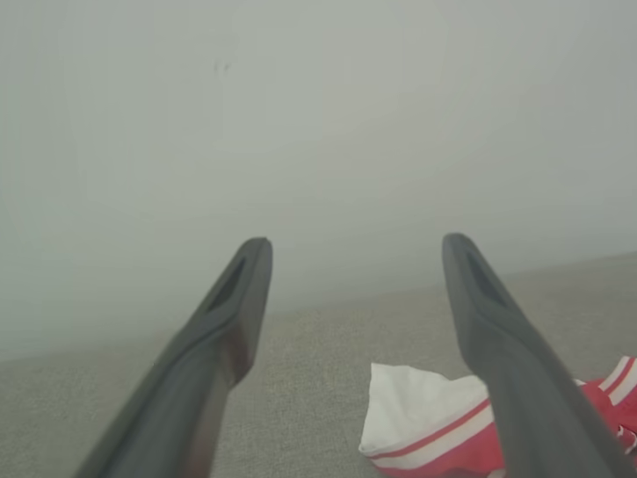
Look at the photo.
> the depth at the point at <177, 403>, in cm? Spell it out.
seven centimetres
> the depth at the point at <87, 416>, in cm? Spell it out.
thirty-six centimetres
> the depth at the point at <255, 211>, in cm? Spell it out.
sixty-one centimetres
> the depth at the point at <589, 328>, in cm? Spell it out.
thirty-nine centimetres
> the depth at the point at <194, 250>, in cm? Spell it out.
sixty-two centimetres
